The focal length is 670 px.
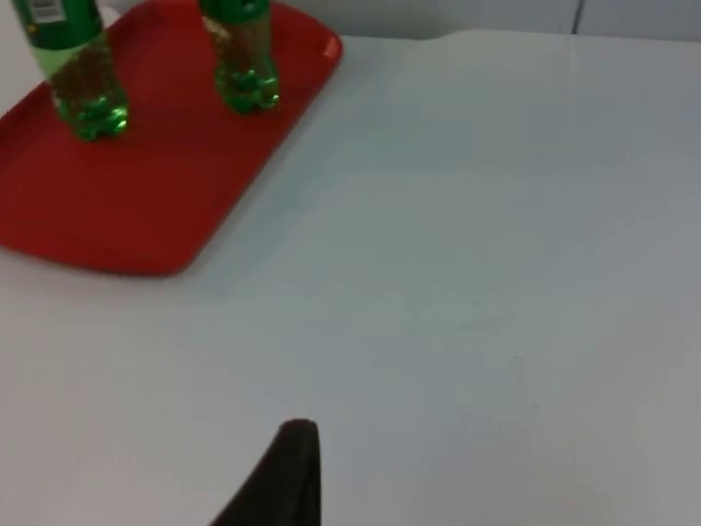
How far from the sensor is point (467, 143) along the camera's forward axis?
60.9cm

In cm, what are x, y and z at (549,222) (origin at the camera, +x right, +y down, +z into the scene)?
(15.9, -3.2, 53.8)

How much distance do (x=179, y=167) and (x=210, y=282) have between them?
13.9 centimetres

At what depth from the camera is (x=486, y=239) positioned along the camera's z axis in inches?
20.82

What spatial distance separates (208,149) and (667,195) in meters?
0.394

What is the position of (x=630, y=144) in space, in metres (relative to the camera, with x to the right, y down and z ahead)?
(0.245, -0.104, 0.597)

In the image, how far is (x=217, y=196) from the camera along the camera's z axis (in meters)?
0.572

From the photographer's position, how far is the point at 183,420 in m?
0.433

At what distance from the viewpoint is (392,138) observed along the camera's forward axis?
61.8 centimetres

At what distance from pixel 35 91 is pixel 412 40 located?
0.395m

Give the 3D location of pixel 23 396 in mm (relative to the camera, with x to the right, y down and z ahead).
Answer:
(-219, 90, 451)

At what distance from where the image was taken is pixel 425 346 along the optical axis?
463 mm

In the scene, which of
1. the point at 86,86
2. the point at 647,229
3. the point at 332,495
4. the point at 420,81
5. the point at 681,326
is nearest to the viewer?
the point at 332,495

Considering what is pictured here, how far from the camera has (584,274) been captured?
50.1 centimetres

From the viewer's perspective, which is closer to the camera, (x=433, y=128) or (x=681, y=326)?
(x=681, y=326)

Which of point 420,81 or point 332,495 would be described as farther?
point 420,81

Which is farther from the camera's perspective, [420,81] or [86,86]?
[420,81]

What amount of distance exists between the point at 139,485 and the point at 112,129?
35.0 centimetres

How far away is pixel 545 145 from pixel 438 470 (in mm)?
326

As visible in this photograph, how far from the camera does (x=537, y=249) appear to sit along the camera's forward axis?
1.705 feet

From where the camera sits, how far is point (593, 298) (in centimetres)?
48.5

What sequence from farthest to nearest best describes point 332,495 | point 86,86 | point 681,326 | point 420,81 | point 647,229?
point 420,81 → point 86,86 → point 647,229 → point 681,326 → point 332,495

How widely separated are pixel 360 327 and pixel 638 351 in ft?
0.618
